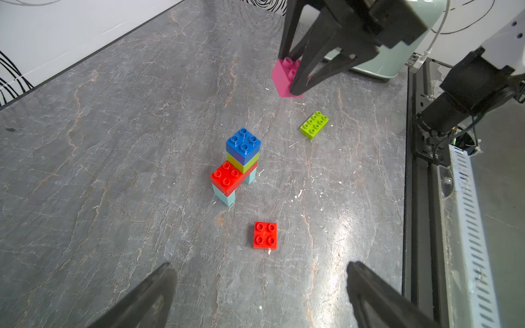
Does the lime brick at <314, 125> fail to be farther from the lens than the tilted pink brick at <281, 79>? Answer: No
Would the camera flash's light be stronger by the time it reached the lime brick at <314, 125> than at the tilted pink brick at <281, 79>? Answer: No
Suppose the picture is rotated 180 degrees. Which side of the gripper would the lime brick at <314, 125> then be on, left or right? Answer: Left
